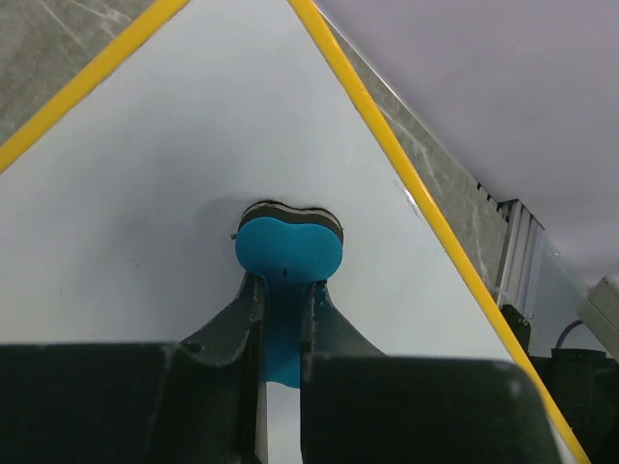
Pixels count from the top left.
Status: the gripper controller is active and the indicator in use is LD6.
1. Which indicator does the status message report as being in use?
LD6.
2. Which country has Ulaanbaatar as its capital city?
Ulaanbaatar is the capital city of Mongolia.
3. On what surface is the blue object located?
On the white, yellow-edged board.
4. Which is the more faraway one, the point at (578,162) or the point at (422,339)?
The point at (578,162).
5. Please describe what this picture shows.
A dark two-fingered gripper is positioned at a blue object with a rounded, layered end, which rests on a white board with yellow edges above a grey floor.
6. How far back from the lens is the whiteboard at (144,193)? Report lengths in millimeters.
Roughly 132 mm.
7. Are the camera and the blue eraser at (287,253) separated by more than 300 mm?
No.
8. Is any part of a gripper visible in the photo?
Yes, the dark fingers of a gripper are visible.
